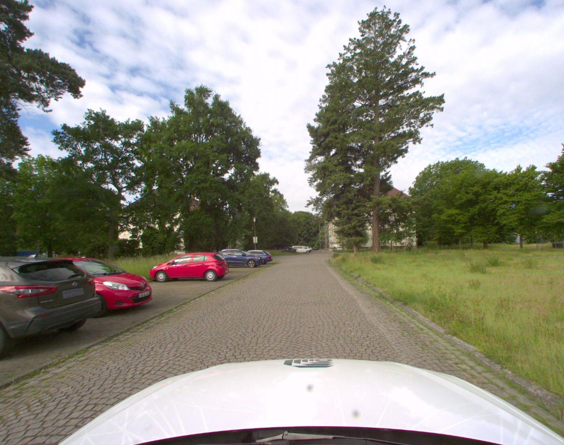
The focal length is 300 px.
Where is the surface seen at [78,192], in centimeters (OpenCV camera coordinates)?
(-2073, -295, 3244)

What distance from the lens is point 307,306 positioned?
7.07 meters

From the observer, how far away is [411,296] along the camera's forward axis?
6.90m

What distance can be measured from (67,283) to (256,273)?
45.0 ft

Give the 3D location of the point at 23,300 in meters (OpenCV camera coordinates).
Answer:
(-4.00, 1.22, 4.84)

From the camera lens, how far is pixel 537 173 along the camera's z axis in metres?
31.8

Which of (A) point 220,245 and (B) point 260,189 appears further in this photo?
(A) point 220,245

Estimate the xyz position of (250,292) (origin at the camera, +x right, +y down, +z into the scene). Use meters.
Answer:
(-1.05, 2.40, 10.17)

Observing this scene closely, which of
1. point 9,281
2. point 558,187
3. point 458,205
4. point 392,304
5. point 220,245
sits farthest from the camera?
point 220,245

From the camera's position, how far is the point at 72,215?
32.4 metres

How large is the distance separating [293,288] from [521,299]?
21.7ft

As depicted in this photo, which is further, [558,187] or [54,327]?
[558,187]

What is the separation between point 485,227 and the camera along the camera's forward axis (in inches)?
1490

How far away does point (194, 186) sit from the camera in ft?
140

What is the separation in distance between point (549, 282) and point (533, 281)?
1.11 metres

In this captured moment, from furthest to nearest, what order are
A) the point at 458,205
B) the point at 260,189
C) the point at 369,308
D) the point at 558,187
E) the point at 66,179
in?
the point at 260,189 > the point at 458,205 > the point at 66,179 > the point at 558,187 > the point at 369,308

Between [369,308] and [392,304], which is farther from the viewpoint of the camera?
[392,304]

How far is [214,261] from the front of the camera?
49.8ft

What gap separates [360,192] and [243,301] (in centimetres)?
3170

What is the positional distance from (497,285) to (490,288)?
237 mm

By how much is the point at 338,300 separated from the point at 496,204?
35.2 metres

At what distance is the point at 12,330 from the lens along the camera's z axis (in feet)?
15.8

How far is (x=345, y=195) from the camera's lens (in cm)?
3564
